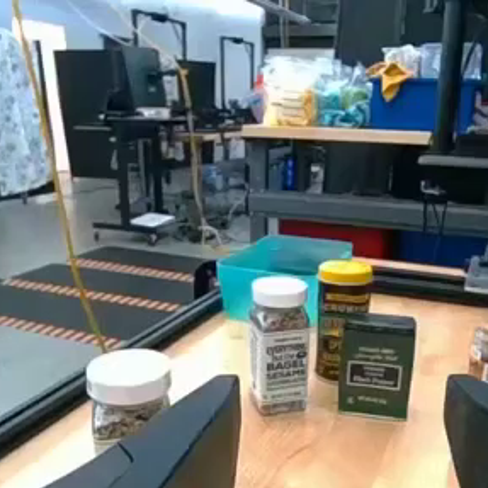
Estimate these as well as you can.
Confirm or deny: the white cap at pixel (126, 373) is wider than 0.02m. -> yes
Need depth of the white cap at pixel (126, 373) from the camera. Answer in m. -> ~0.296m
